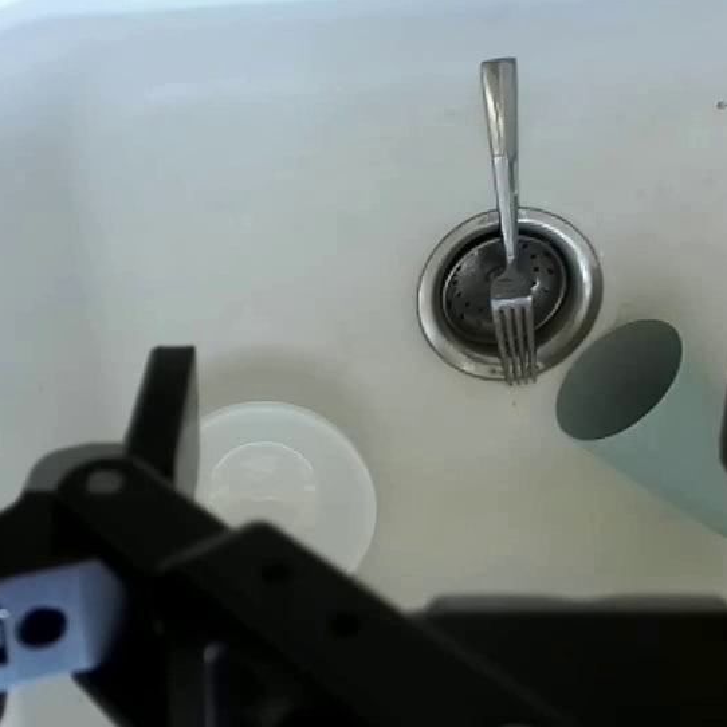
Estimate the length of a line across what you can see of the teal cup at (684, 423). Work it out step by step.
Actual size ≈ 7.4 cm
Endpoints: (643, 486), (713, 381)
Apparent size = sqrt((713 - 643)^2 + (486 - 381)^2) = 126 px
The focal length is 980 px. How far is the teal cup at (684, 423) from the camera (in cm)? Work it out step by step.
Depth = focal length * actual size / apparent size = 980 * 7.4 / 126 = 57.6 cm
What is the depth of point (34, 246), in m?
0.53
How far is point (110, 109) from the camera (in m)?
0.54
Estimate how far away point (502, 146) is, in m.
0.56
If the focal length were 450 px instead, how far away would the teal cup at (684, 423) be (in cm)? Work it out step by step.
Depth = focal length * actual size / apparent size = 450 * 7.4 / 126 = 26.4 cm
